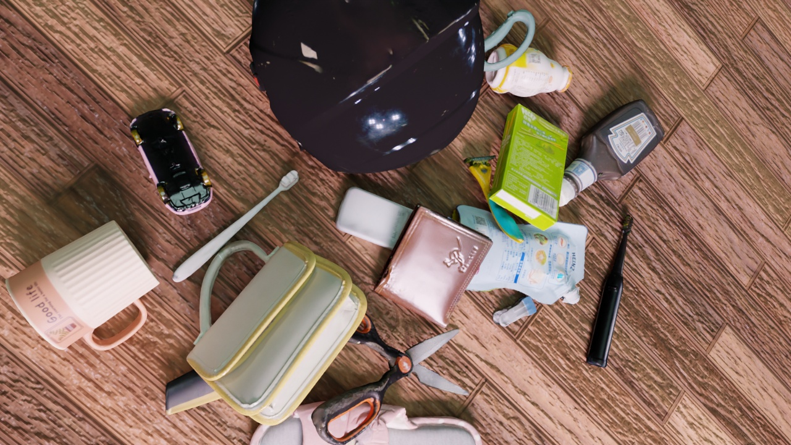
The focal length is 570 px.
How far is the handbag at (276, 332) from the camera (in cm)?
57.2
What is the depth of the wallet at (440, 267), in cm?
66.3
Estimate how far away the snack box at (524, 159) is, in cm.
71.9
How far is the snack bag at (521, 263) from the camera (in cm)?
72.3
